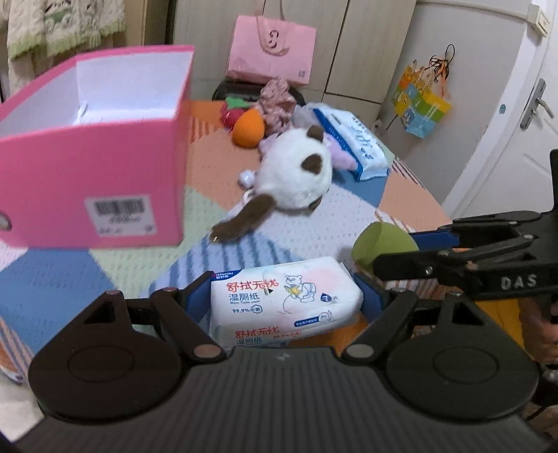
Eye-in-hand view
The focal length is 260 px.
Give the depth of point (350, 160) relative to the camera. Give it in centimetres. 28.4 cm
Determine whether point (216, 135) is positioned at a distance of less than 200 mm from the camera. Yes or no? no
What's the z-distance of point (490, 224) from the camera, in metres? 0.158 m
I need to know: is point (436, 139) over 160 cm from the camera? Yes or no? no
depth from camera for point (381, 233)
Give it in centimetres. 17.5 cm
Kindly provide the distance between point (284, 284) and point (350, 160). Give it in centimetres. 20.0 cm
